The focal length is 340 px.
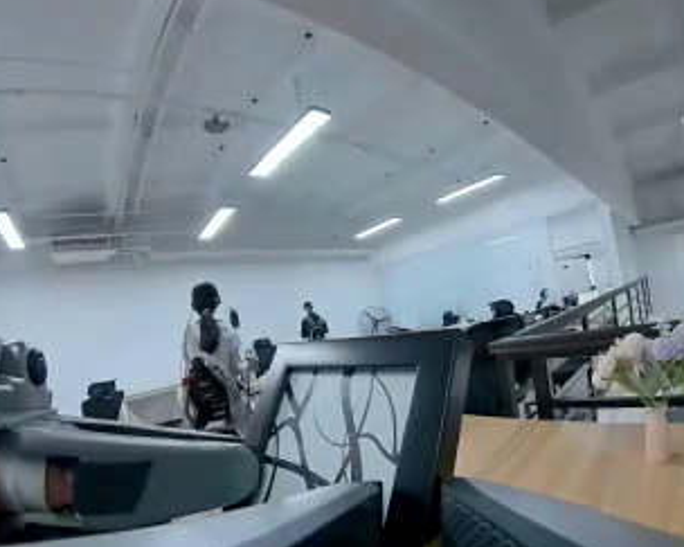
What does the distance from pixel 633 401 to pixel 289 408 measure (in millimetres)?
1135

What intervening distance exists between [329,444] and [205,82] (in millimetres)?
3770

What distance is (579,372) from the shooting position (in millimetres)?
1743

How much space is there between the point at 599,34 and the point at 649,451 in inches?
159.44

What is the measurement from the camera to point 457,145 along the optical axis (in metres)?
5.02

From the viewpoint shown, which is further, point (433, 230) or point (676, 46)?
point (433, 230)

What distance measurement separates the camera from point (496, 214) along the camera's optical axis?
5485 millimetres

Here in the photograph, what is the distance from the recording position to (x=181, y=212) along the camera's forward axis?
5459mm

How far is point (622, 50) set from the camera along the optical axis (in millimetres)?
2676

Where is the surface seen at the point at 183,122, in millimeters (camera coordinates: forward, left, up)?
(3601, 1755, 1641)

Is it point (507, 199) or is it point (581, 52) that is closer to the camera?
point (581, 52)

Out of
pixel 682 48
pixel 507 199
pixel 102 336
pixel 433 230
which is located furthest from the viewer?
pixel 433 230

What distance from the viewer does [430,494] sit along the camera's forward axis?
0.09 m

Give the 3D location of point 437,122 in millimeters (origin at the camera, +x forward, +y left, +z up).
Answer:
(4376, -1223, 2082)

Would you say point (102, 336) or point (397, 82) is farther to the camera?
point (102, 336)

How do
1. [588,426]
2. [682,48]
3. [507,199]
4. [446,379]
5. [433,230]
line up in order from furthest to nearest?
[433,230] > [507,199] > [682,48] > [588,426] > [446,379]

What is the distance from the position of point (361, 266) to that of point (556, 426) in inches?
245.85

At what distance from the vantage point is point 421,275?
626.9cm

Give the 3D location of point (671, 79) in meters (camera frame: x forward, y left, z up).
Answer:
(2.816, -3.944, 2.681)

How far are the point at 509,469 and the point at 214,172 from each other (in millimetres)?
5047

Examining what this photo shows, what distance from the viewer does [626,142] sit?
13.701 feet

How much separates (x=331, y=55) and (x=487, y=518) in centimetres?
366.9

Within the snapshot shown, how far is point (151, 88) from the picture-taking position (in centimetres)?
272.5
